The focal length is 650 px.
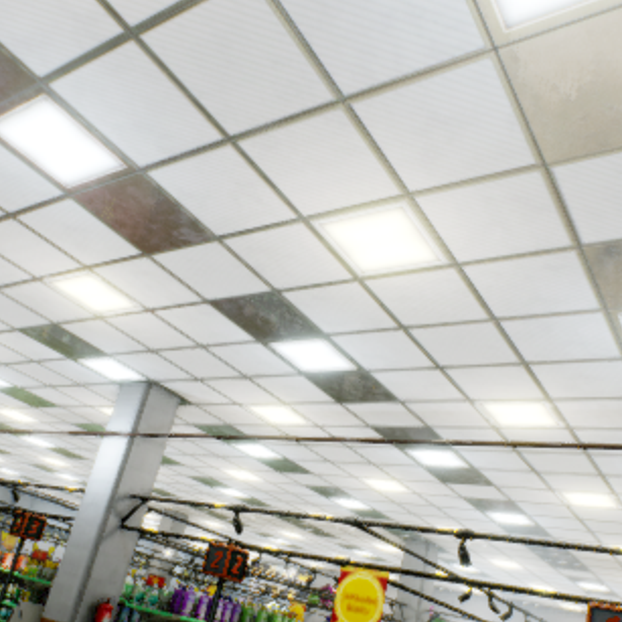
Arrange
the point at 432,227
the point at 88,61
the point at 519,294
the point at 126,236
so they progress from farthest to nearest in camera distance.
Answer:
1. the point at 126,236
2. the point at 519,294
3. the point at 432,227
4. the point at 88,61

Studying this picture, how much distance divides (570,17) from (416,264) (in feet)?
7.56

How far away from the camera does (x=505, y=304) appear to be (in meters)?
5.50

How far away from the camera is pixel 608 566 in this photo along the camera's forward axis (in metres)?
14.2

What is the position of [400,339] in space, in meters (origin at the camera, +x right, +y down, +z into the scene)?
(0.87, 0.31, 6.47)

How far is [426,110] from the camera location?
3852mm

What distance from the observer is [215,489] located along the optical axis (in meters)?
16.3

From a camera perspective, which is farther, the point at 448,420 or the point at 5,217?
the point at 448,420

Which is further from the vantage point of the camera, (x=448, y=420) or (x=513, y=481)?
(x=513, y=481)

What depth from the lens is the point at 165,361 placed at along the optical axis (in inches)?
335

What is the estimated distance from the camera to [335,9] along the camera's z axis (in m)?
3.40

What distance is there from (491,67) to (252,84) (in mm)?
1343

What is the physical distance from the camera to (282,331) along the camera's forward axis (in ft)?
22.6

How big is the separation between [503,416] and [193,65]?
5504mm

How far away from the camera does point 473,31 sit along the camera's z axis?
336cm

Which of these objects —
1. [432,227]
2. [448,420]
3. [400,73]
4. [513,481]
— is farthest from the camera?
[513,481]

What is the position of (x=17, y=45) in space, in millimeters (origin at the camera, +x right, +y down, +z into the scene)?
(-1794, -1590, 4057)

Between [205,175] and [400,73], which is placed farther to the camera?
[205,175]

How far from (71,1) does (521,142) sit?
2636 millimetres

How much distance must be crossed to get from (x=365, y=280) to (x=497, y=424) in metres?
3.41

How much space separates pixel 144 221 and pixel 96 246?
834 millimetres

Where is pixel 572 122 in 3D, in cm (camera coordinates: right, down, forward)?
(142, -100, 372)

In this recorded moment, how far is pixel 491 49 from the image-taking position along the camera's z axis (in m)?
3.42
